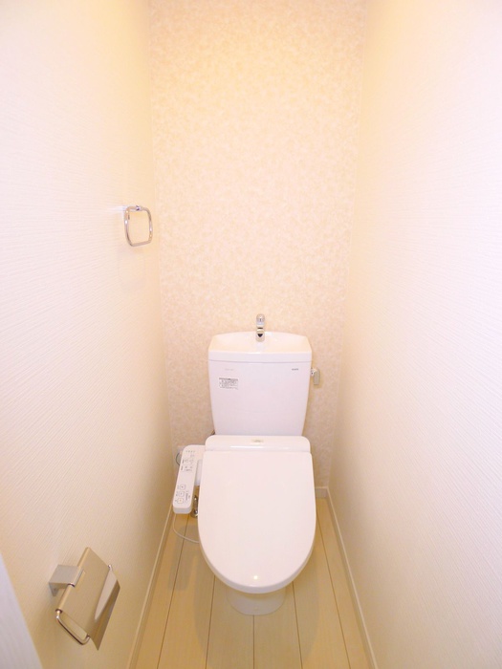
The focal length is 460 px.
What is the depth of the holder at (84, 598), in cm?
86.5
